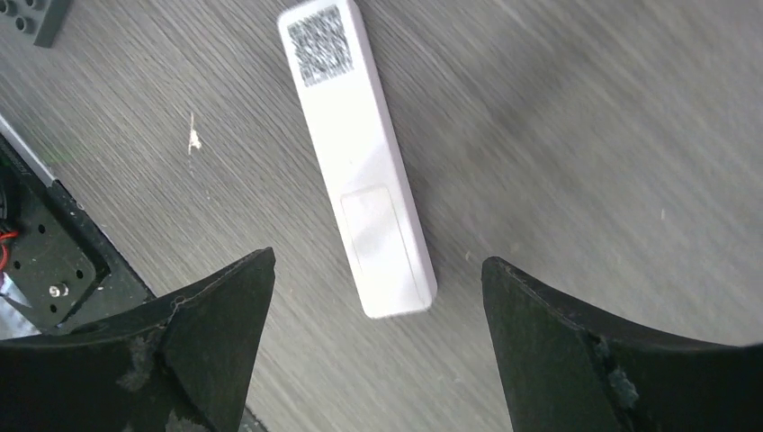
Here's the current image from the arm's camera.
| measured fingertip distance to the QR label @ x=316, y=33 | 10.4cm |
